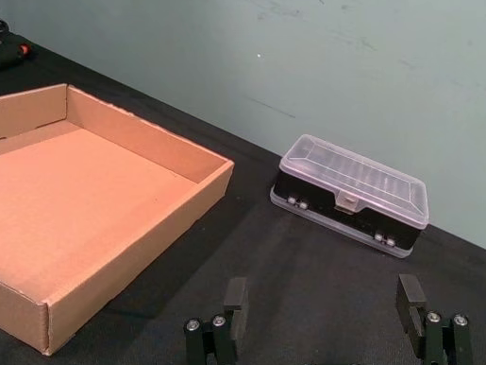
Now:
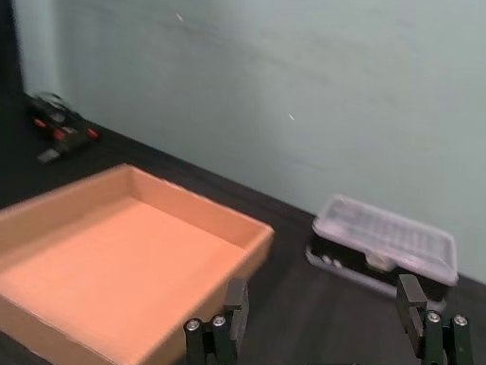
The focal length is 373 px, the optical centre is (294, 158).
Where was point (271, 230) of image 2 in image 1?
[231, 164]
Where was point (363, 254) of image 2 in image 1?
[332, 194]
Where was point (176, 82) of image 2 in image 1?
[131, 9]
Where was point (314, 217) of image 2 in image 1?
[280, 157]
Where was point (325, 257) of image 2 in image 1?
[290, 198]
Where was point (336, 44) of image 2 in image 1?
out of view
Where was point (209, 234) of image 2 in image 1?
[160, 166]
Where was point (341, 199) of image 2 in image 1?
[309, 139]
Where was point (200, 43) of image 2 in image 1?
out of view
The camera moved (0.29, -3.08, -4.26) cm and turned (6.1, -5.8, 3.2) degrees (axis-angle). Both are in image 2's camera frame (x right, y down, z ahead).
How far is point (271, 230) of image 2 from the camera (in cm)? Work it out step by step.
Match in image 1: (231, 164)
Lens distortion: small
Without the rotation = (231, 164) rotated by (-6.1, 5.8, -3.2) degrees = (271, 206)
Disparity in y = 206 - 230 = -24 px
Pixels from centre = 206 - 158 = 48 px
Depth = (focal length * move down - pixels from centre * move ahead) / disparity = (373 * (-3.08) - 48 * (-4.26)) / (-24) = (-1148.84 - (-204.48)) / (-24) = -944.36 / (-24) = 39.3 cm
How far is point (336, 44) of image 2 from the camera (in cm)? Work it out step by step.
Match in image 1: out of view, so can't triangulate
Depth by eye ~ 70.8 cm
